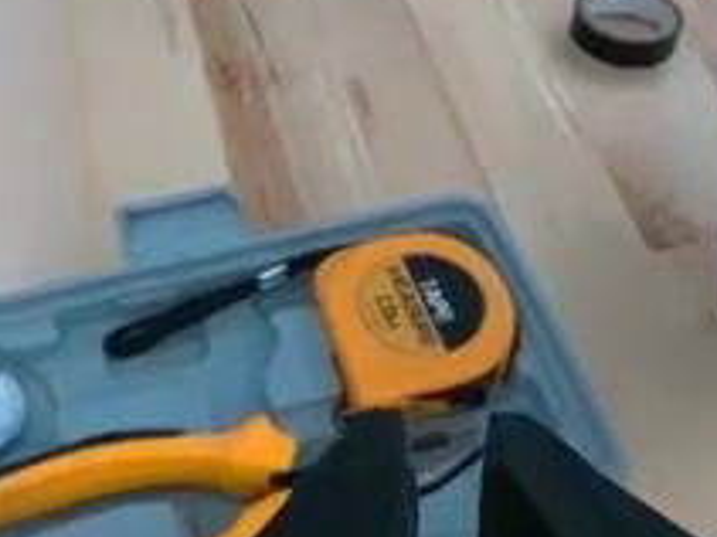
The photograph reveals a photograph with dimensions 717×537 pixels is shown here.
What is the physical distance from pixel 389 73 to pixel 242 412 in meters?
0.181

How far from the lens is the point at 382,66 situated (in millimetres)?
459

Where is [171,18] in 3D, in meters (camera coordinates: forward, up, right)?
(0.474, 0.106, -0.079)

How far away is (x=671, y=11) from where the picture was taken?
18.60 inches

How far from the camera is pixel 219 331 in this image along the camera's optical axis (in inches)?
13.95

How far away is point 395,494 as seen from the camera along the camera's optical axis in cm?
8.7

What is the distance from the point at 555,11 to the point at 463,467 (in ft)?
0.805

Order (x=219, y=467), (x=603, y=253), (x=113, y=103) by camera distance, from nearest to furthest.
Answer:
(x=219, y=467) < (x=603, y=253) < (x=113, y=103)

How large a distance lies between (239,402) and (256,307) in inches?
1.39

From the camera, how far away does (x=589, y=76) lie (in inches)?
18.11

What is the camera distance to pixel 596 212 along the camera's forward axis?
0.409 metres

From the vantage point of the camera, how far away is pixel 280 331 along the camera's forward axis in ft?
1.140

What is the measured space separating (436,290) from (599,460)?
0.241ft

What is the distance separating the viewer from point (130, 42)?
46.2 centimetres

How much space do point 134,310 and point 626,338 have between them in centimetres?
16.3

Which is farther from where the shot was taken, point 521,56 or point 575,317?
point 521,56

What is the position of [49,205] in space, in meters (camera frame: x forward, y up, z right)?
(0.402, 0.023, -0.111)

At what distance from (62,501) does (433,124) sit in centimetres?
20.9

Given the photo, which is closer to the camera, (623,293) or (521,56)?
(623,293)

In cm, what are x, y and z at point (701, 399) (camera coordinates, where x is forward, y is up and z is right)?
(35.7, -4.2, 11.1)

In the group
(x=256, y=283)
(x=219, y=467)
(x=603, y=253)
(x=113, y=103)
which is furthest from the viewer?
(x=113, y=103)

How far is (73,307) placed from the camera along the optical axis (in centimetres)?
35.2

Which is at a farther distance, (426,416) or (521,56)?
(521,56)
